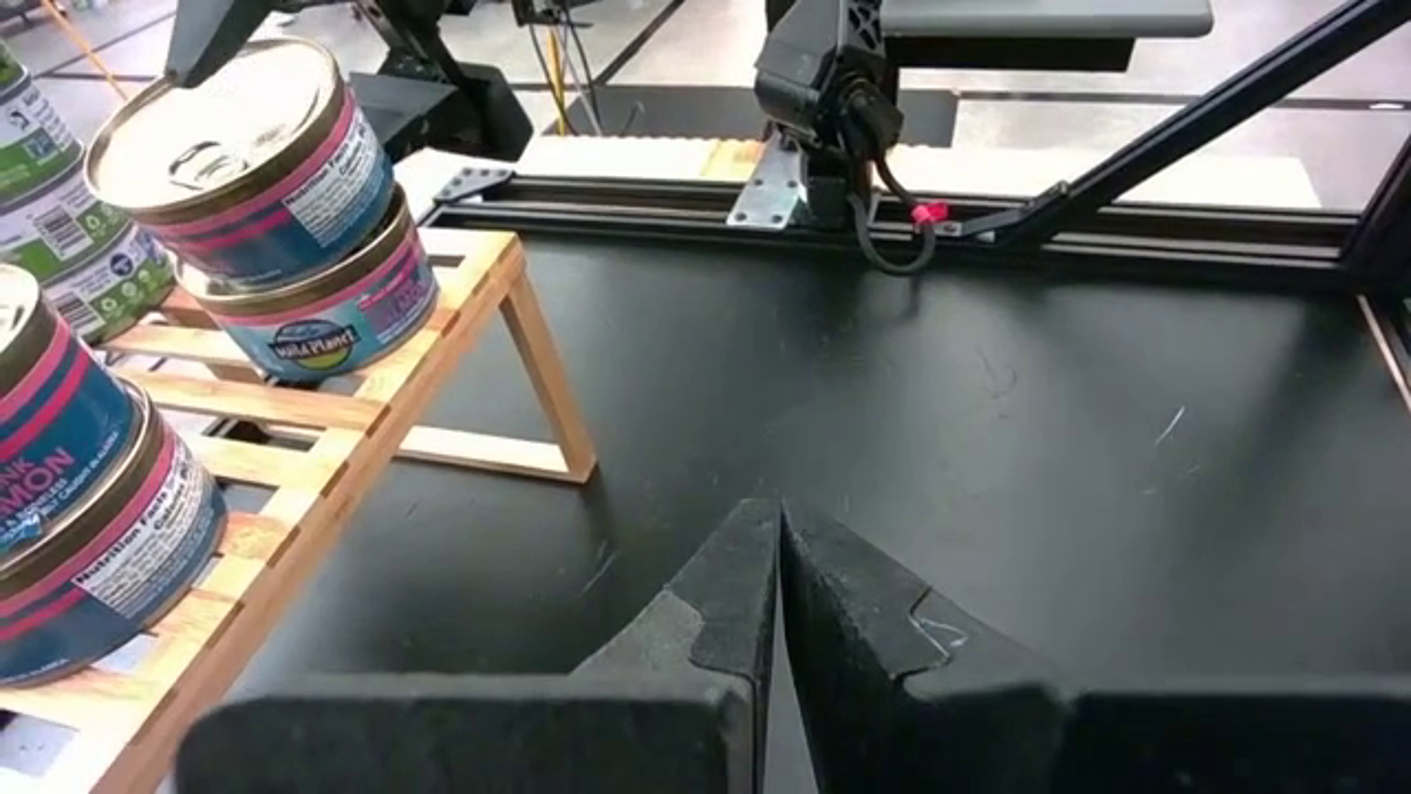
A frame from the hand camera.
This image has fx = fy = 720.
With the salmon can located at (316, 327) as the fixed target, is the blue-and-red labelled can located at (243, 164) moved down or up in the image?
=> Down.
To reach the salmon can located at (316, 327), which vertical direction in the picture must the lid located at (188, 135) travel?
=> Down.
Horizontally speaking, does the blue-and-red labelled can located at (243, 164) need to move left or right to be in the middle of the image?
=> Right.
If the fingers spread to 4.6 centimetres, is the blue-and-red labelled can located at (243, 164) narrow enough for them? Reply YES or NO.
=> NO.
